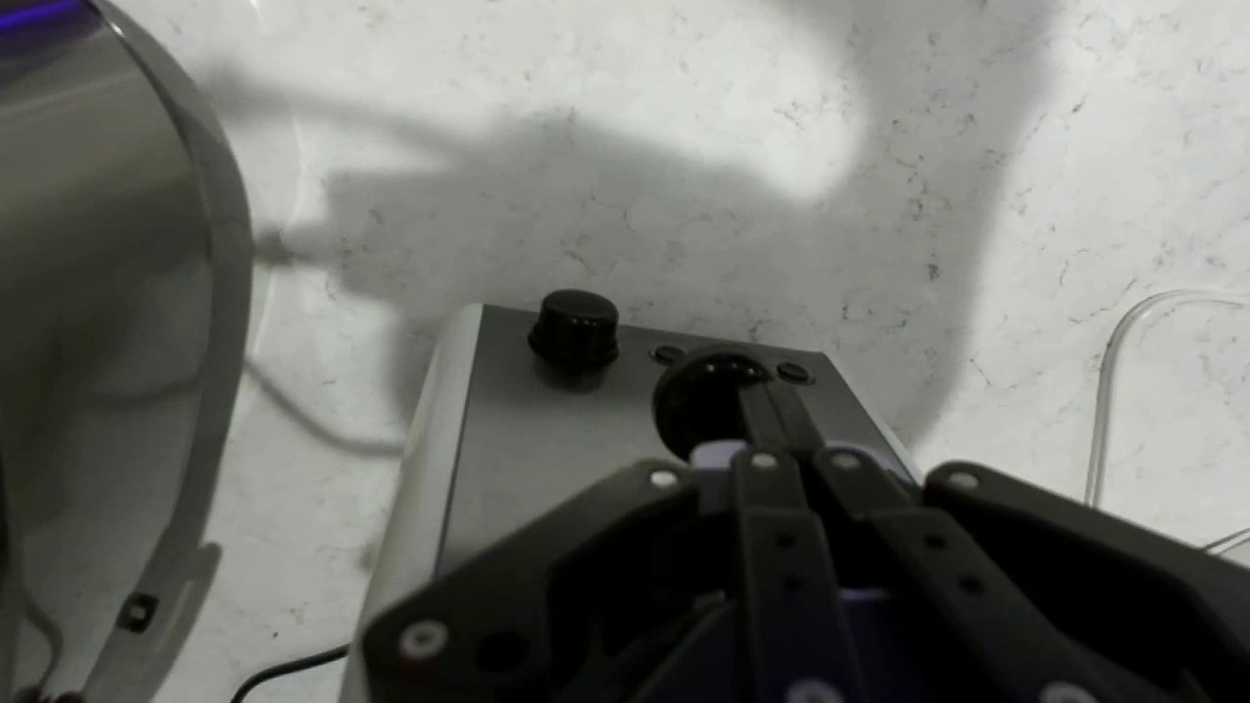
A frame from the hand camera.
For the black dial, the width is 0.030 meters.
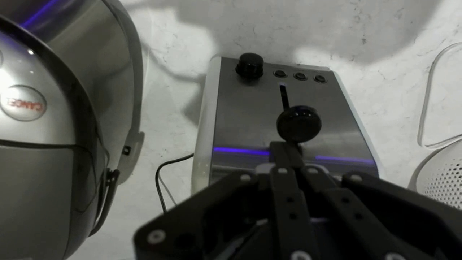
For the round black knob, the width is 0.032 meters.
